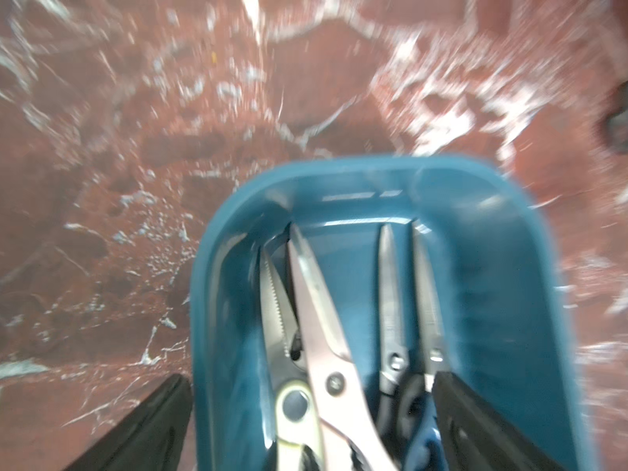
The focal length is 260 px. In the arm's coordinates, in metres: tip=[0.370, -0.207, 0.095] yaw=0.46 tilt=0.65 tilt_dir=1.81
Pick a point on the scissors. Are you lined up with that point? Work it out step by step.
Scissors: pixel (407, 414)
Spot straight below the gripper: (294, 343)
Offset right in the picture ≈ 0.066 m
Offset up in the picture ≈ -0.038 m
Picture right, in the arm's axes = (cos(yaw), sin(yaw)) = (cos(0.46), sin(0.46)) = (0.896, 0.444)
Picture up, in the arm's axes = (-sin(yaw), cos(yaw)) = (-0.444, 0.896)
Move = offset right × picture right + offset up × picture up = 0.066 × (0.896, 0.444) + (-0.038) × (-0.444, 0.896) = (0.076, -0.005) m
New position = tip + move = (0.370, -0.207) + (0.076, -0.005) = (0.446, -0.212) m
Distance to move = √(0.076² + (-0.005)²) = 0.076 m
Lined up (within 0.02 m)? 0.076 ≥ 0.02, so no
